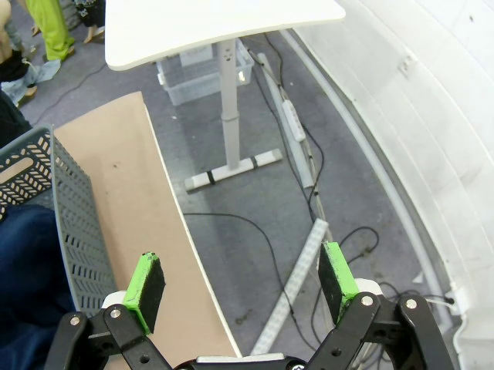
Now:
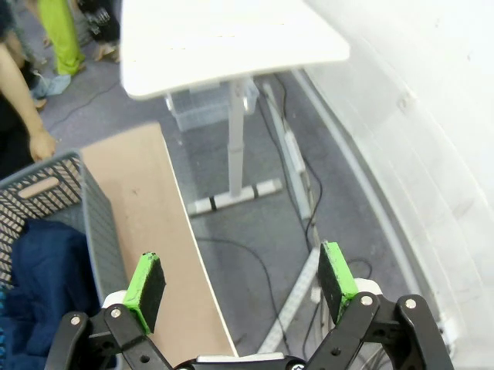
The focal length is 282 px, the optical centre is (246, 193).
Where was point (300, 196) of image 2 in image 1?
[301, 165]
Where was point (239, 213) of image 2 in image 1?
[239, 186]
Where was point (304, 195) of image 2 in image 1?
[305, 164]
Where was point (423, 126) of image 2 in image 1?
[426, 88]
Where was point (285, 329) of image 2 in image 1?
[292, 302]
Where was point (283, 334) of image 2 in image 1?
[290, 308]
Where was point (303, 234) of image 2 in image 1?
[306, 204]
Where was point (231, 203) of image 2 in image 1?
[229, 176]
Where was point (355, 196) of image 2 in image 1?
[358, 163]
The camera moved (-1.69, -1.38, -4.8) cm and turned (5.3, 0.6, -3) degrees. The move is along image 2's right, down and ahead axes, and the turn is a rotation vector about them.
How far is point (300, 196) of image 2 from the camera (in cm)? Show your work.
In image 1: (301, 165)
Lens distortion: small
Without the rotation = (301, 165) rotated by (-5.3, -0.6, 3) degrees = (298, 194)
Disparity in x = 298 - 300 = -2 px, too small to triangulate
Depth by eye ≈ 144.9 cm
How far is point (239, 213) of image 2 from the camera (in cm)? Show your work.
In image 1: (239, 186)
Lens distortion: small
Without the rotation = (239, 186) rotated by (-5.3, -0.6, 3) degrees = (236, 212)
Disparity in x = 236 - 239 = -3 px, too small to triangulate
Depth by eye ≈ 141.1 cm
